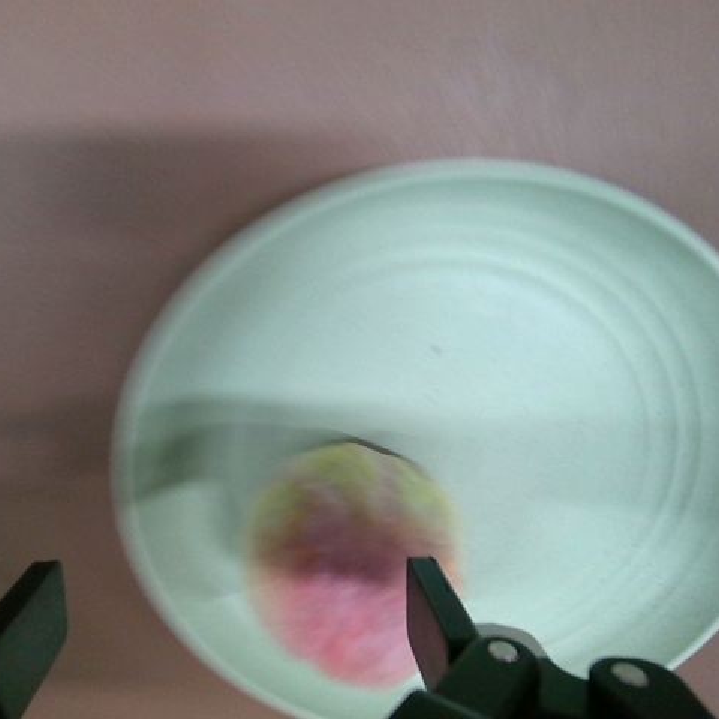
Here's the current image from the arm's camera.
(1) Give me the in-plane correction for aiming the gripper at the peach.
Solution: Right: 0.037 m and down: 0.015 m.
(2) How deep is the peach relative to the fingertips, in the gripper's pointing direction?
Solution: 0.021 m.
